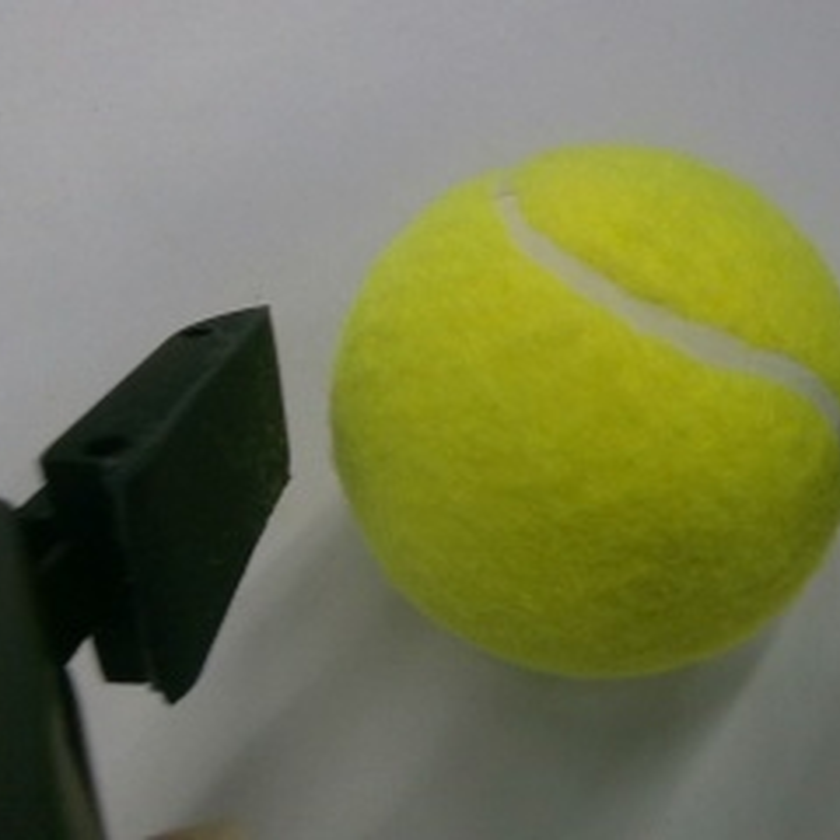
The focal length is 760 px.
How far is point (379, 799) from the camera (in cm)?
10.7
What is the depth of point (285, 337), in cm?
13.8
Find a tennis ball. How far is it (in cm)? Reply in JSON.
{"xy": [603, 400], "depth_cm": 6.7}
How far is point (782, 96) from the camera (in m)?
0.178
